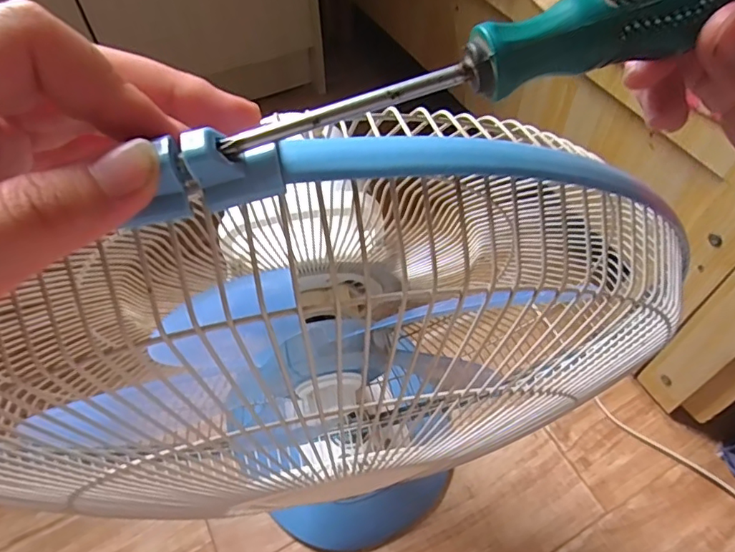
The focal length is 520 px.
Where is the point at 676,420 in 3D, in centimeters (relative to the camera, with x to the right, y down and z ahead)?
(39.8, 18.5, 66.3)

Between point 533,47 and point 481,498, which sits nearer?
point 533,47

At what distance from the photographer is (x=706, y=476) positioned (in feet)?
2.030

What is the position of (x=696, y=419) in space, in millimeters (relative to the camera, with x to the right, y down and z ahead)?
(407, 176, 637)

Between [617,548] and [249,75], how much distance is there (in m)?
0.960

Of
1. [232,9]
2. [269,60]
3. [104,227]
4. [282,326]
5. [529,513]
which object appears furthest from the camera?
[269,60]

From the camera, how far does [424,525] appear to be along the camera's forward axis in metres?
0.599

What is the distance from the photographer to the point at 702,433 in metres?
0.655

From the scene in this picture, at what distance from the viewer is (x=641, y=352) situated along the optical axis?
256mm

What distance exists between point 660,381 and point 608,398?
0.066 metres

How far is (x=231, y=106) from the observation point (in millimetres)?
153

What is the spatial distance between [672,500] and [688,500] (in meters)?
0.019

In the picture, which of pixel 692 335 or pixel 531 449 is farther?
pixel 531 449

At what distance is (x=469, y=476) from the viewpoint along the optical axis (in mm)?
626

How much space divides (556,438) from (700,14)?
60.8 centimetres

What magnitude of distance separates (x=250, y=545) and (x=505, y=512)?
28.9 cm

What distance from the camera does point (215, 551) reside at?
58.2cm

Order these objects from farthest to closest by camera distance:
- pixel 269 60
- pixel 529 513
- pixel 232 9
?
pixel 269 60
pixel 232 9
pixel 529 513

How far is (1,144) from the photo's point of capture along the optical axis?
0.442ft

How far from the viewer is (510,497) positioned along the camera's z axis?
2.013ft

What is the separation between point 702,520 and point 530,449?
200mm

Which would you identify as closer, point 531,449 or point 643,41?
point 643,41

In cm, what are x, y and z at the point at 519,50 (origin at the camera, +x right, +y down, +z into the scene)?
(3.9, -5.8, 13.1)
